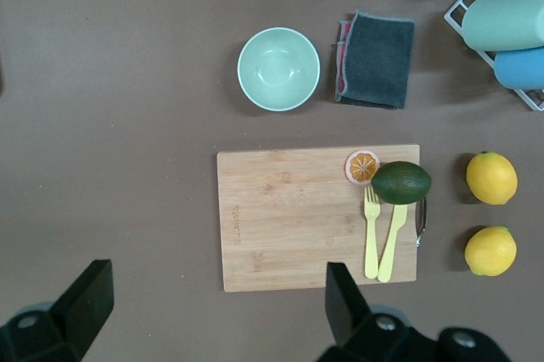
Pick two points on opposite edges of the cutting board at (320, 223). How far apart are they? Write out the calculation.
True size ≈ 23.7 cm
Edge pixels: (317, 148), (323, 286)
Size in the image = √((323 - 317)² + (286 - 148)²) = 138 px
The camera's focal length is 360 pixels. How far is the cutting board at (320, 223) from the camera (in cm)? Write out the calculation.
Distance from the camera = focal length · true size / size in the image = 360 · 23.7 / 138 = 61.8 cm
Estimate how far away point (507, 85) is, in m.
0.53
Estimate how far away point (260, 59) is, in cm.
55.6
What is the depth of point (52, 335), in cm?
10.2
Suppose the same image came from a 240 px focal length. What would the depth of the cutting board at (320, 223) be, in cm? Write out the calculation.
Distance from the camera = focal length · true size / size in the image = 240 · 23.7 / 138 = 41.2 cm
